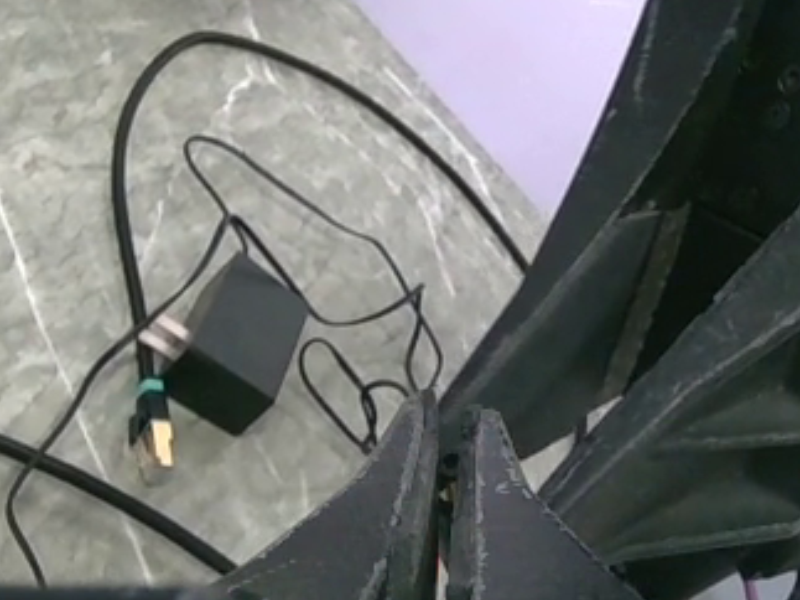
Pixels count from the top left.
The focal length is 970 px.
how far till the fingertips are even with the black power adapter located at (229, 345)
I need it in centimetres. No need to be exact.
Close to 17 centimetres.
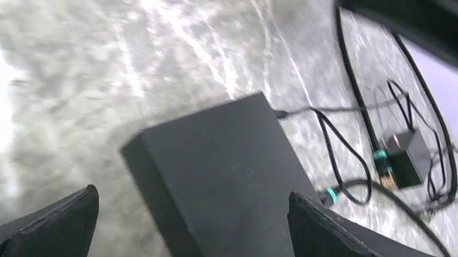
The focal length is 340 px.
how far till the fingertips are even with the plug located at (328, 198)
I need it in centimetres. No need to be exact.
Close to 6 centimetres.
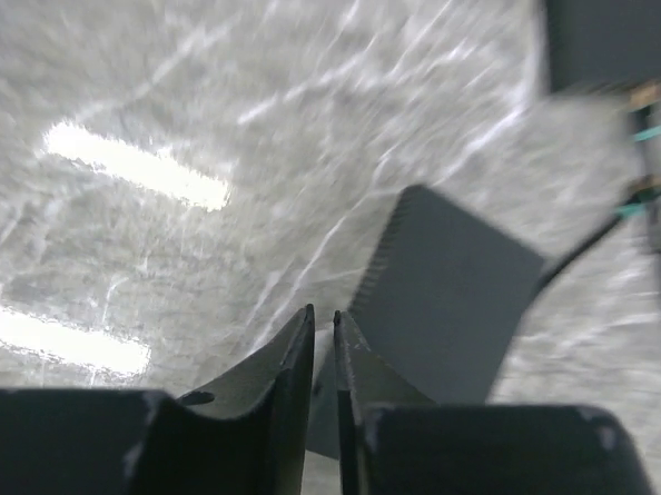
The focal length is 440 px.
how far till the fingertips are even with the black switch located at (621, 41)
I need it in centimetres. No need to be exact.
Close to 21 centimetres.
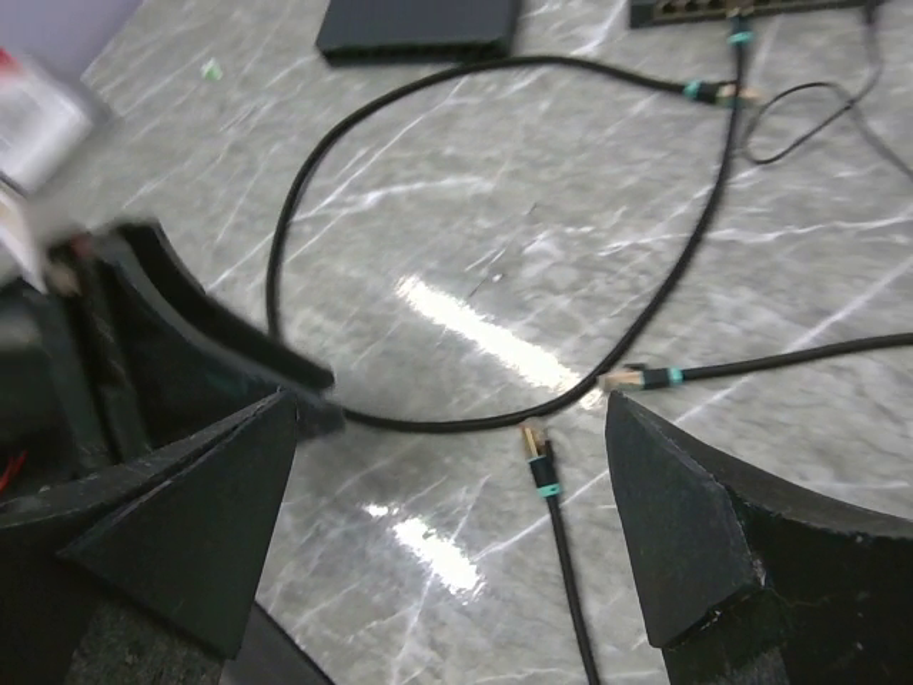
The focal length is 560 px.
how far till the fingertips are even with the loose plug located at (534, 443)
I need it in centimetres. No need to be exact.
Close to 8 centimetres.
